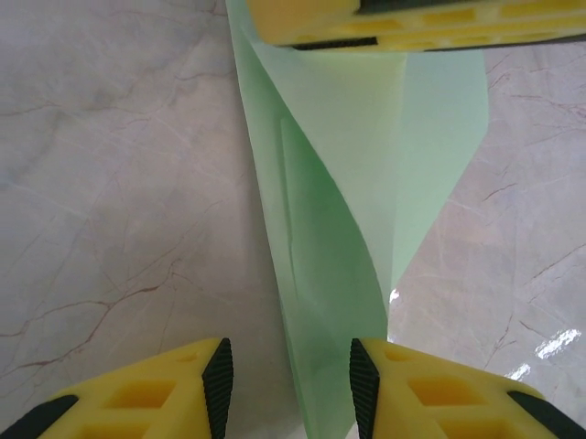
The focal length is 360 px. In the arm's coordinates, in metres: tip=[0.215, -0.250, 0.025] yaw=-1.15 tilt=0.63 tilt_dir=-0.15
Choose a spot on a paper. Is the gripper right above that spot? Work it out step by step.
Paper: pixel (363, 144)
Spot straight below the gripper: (277, 346)
Offset right in the image ≈ 0.027 m
Offset up in the image ≈ 0.060 m
Image right, in the arm's axes = (cos(yaw), sin(yaw)) = (cos(-1.15), sin(-1.15)) = (0.408, -0.913)
Image up, in the arm's axes = (-sin(yaw), cos(yaw)) = (0.913, 0.408)
Move = offset right × image right + offset up × image up = 0.027 × (0.408, -0.913) + 0.060 × (0.913, 0.408) = (0.066, 0.000) m
New position = tip + move = (0.215, -0.250) + (0.066, 0.000) = (0.281, -0.250) m
Length of the move = √(0.066² + 0.000²) = 0.066 m
Lined up (within 0.02 m)? 0.066 ≥ 0.02, so no
